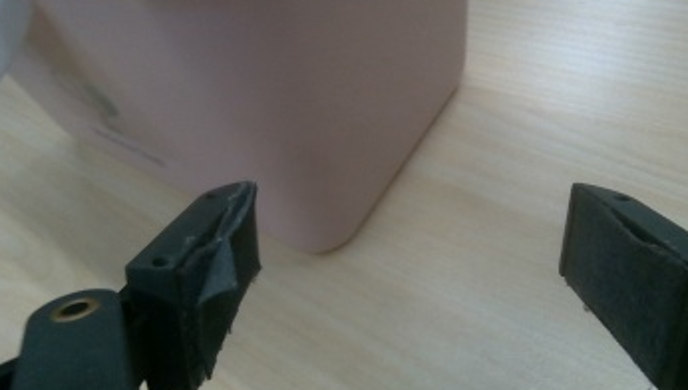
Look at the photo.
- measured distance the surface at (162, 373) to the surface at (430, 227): 13 centimeters
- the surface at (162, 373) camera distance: 7 centimeters
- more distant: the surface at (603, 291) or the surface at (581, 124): the surface at (581, 124)
